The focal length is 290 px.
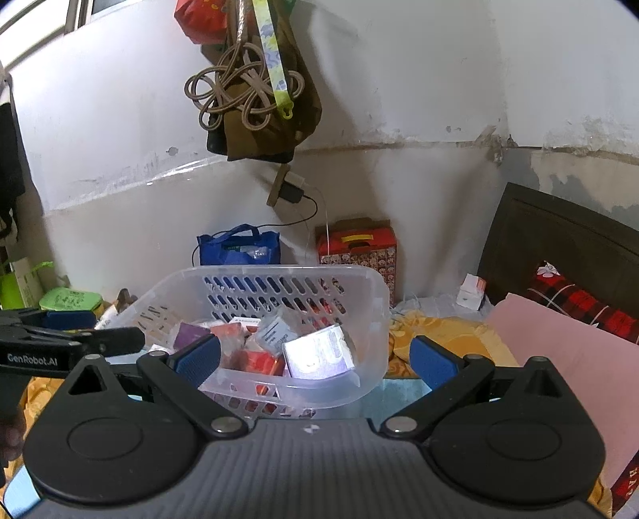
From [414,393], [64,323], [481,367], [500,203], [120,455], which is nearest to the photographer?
[120,455]

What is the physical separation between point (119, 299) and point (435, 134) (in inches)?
49.57

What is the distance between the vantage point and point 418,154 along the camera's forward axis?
0.90m

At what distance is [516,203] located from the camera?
0.88 metres

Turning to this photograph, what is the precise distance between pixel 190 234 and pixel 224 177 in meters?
0.22

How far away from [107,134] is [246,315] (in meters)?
0.84

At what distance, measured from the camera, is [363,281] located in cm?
32.7

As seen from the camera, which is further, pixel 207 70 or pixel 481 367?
pixel 207 70

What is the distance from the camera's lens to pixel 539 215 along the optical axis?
768mm

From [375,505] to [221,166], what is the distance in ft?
3.02

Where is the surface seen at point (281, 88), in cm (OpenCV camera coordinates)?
(-7.0, -36.6, 53.5)

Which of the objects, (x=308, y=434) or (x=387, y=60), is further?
(x=387, y=60)

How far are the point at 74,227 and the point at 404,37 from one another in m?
1.33

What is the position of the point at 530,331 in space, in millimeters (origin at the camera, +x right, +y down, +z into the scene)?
(529, 161, 576)

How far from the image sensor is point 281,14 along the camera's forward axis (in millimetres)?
542

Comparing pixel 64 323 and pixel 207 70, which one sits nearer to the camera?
pixel 64 323

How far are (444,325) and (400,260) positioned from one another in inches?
13.67

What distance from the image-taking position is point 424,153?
2.951ft

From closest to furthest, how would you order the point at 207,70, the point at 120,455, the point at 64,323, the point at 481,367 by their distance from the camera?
the point at 120,455, the point at 481,367, the point at 64,323, the point at 207,70

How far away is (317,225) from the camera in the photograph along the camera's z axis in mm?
956

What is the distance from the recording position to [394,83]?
2.636ft

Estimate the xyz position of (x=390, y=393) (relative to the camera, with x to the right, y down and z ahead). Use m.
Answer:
(0.087, 0.147, 0.311)

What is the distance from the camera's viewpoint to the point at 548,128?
2.234 ft
